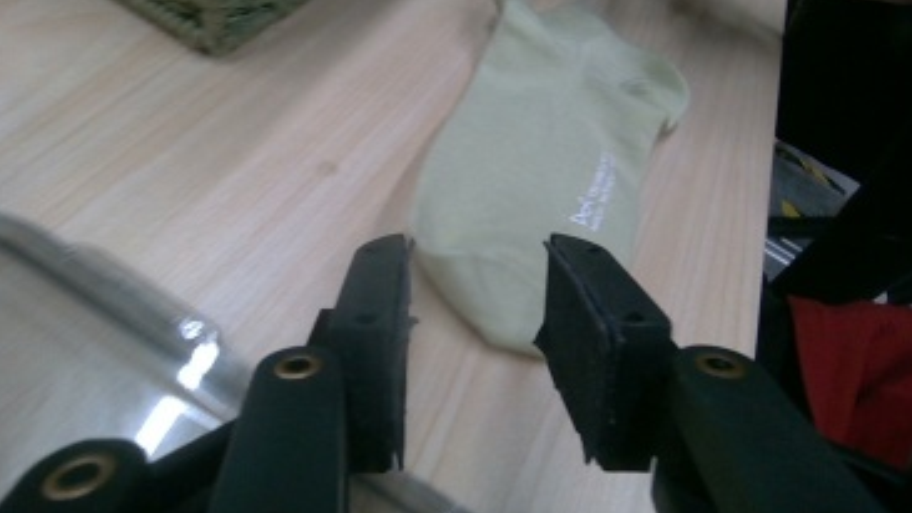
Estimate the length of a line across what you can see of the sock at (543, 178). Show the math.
Physical size ≈ 7.9 cm
Opposite edges: (441, 130), (637, 222)
Apparent size = sqrt((637 - 441)^2 + (222 - 130)^2) = 217 px
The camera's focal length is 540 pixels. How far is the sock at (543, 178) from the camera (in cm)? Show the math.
Depth = focal length * physical size / apparent size = 540 * 7.9 / 217 = 19.7 cm
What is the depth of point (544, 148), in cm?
20.1
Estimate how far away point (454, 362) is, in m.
0.145
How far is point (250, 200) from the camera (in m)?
0.151
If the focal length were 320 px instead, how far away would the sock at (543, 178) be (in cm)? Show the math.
Depth = focal length * physical size / apparent size = 320 * 7.9 / 217 = 11.6 cm
